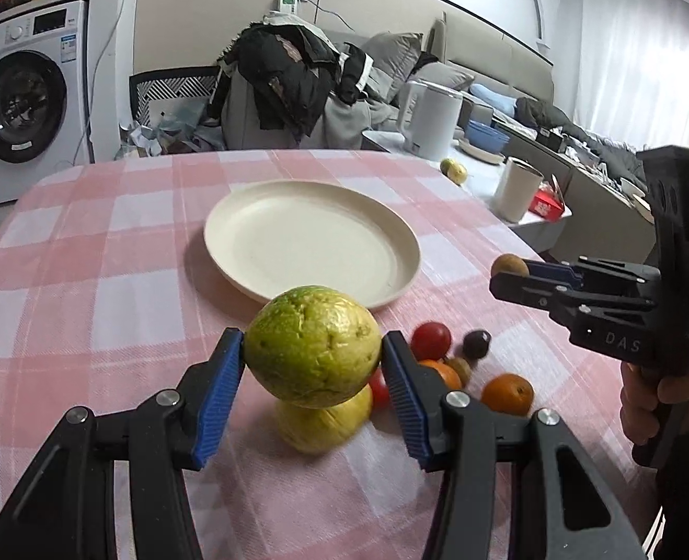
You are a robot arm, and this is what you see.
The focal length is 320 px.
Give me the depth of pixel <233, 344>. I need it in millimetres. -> I'd say 98 mm.
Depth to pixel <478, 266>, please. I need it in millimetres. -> I'd say 362 mm.
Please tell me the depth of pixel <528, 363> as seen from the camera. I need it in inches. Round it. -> It's roughly 10 in from the lens.
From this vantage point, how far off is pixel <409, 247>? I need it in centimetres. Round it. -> The depth is 32 cm.
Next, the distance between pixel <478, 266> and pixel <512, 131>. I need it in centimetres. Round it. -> About 122 cm apart.
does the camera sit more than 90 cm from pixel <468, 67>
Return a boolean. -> true
